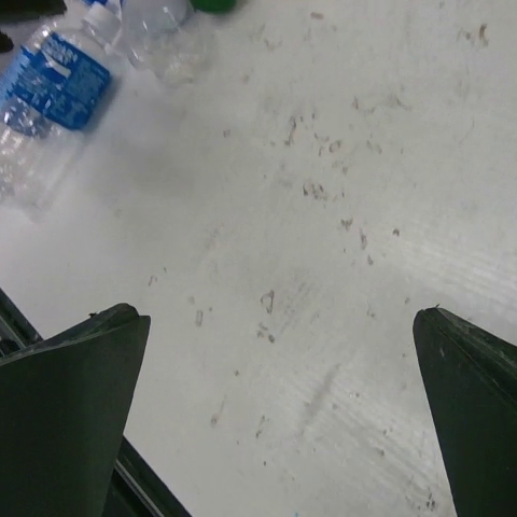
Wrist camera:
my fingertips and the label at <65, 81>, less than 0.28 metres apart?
No.
